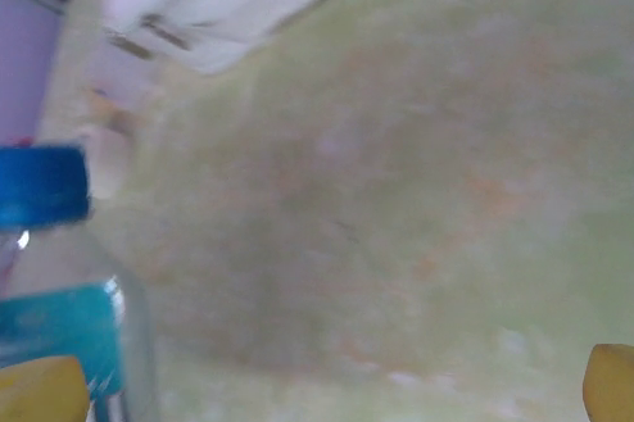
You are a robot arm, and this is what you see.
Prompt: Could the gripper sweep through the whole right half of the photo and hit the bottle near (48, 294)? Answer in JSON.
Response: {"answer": "no"}

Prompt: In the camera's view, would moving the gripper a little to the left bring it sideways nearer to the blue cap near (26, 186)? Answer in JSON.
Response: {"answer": "yes"}

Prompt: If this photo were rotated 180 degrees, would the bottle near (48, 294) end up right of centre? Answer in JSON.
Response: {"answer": "yes"}

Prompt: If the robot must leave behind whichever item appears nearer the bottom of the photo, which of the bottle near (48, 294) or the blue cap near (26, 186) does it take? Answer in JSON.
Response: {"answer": "the blue cap"}

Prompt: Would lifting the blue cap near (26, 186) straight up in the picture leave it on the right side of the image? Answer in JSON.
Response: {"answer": "no"}

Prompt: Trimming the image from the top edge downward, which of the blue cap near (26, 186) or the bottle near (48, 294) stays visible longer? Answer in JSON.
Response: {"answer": "the bottle"}

